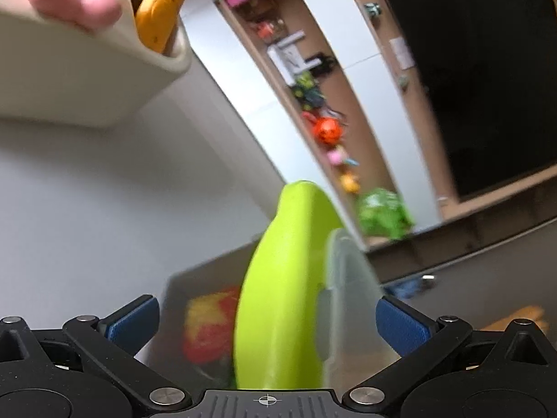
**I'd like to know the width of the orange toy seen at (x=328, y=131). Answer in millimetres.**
roughly 159 millimetres

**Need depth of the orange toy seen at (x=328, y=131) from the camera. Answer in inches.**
roughly 68.4 inches

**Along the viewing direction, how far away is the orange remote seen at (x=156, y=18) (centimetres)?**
roughly 21.8 centimetres

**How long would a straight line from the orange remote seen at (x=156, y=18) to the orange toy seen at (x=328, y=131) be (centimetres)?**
roughly 159.7 centimetres

